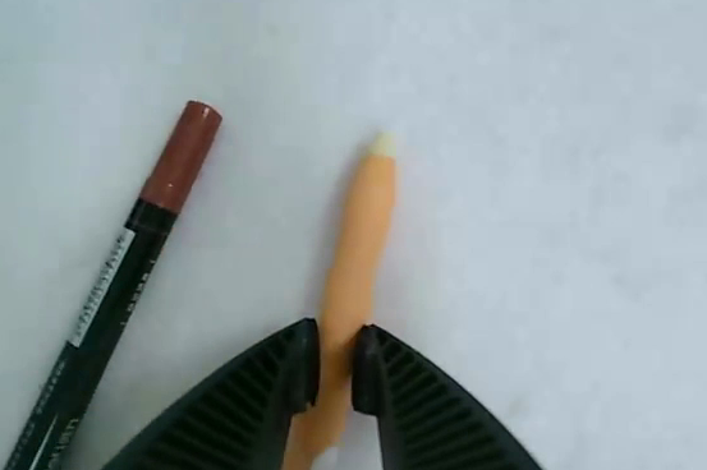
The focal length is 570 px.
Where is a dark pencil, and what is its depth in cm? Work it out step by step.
Pixel: (127, 275)
Endpoints: (76, 324), (116, 344)
Apparent size = sqrt((116 - 76)^2 + (344 - 324)^2) = 45 px
Actual size ≈ 1.1 cm
Depth = focal length * actual size / apparent size = 570 * 1.1 / 45 = 13.9 cm
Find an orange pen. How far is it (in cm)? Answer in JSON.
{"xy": [365, 215], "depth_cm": 14.5}
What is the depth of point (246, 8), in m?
0.157
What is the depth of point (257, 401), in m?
0.106
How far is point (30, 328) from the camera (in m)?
0.155
